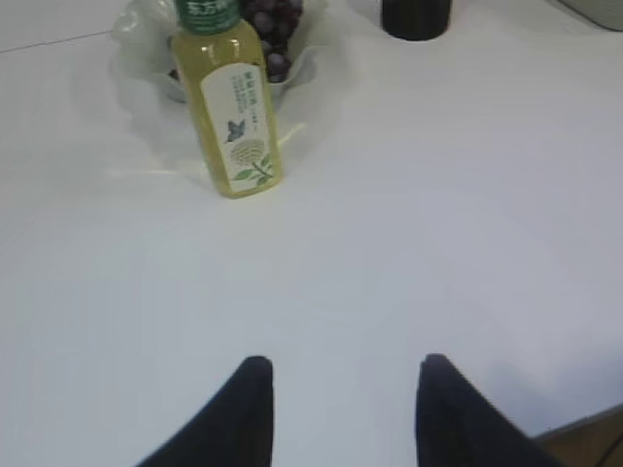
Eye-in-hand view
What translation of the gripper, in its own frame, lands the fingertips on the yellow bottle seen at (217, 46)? 3.3 in to the left, 2.5 in up, 11.8 in forward
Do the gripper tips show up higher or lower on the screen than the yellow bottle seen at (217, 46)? lower
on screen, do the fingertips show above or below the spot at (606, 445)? above
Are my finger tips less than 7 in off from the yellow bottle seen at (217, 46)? no
